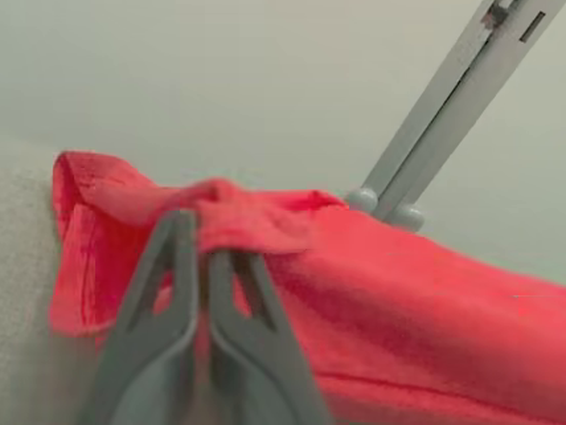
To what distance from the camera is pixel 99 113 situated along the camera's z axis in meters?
0.694

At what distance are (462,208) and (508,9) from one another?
0.246m

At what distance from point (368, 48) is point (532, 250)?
0.375m

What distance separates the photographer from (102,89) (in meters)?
0.679

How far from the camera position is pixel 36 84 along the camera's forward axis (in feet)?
2.177

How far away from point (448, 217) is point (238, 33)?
36.1 centimetres

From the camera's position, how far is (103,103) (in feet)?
2.260

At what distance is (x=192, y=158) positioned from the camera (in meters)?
0.746

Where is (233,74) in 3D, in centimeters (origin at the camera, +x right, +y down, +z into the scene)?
(-5.4, -14.8, 69.4)

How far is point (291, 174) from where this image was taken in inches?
30.49

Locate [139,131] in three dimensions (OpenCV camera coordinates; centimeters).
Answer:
(-16.2, -9.2, 71.5)

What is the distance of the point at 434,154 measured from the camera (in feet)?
2.599

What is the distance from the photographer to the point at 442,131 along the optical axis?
77.7cm

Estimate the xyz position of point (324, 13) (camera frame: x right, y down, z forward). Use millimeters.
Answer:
(41, -204, 673)

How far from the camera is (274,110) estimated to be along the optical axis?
2.384 ft
